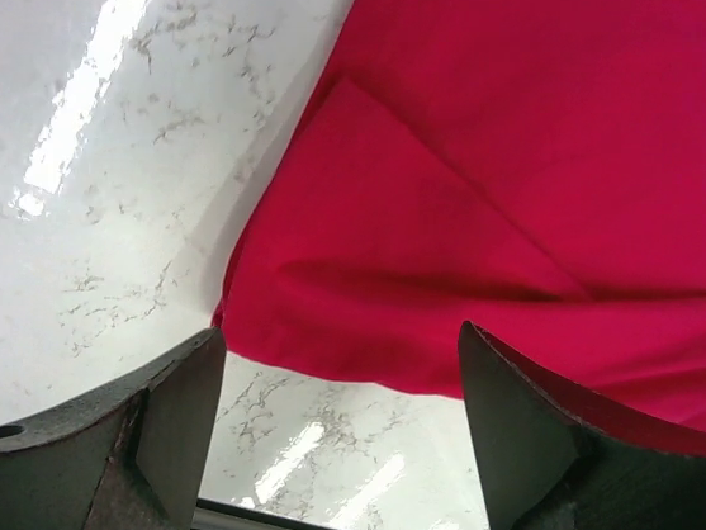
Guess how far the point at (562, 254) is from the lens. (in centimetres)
around 24.9 cm
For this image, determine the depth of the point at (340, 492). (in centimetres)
around 30.3 cm
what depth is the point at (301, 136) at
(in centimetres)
around 18.5 cm
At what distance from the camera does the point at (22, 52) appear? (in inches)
around 6.2 in
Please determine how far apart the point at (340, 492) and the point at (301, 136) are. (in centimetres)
around 22.3 cm
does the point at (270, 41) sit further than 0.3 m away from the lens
nope
